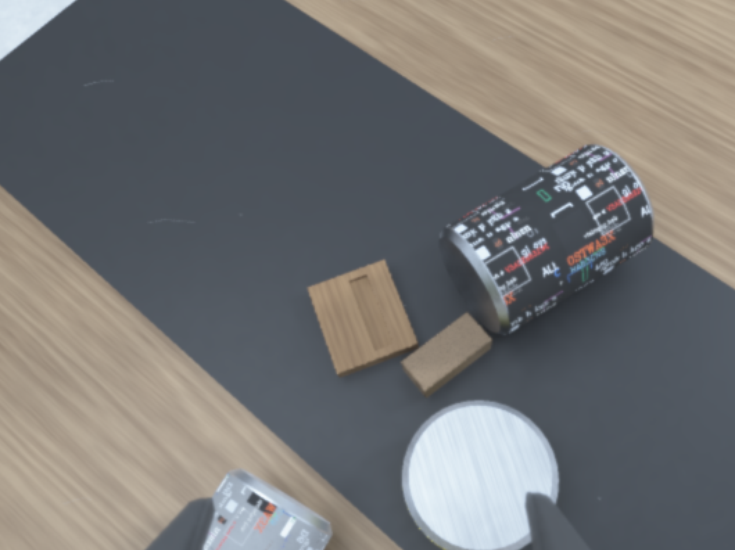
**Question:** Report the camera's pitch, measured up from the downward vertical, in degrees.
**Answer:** 27 degrees

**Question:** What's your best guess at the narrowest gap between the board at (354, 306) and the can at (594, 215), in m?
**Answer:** 0.03 m

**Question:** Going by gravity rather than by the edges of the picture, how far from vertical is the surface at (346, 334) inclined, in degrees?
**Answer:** 90 degrees

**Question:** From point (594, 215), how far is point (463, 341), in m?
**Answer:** 0.11 m

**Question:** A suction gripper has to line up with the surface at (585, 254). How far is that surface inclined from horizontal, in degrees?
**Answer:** 52 degrees

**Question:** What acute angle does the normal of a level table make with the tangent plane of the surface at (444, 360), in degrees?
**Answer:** 90 degrees

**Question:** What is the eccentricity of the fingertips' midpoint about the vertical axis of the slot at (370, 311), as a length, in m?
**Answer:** 0.15 m

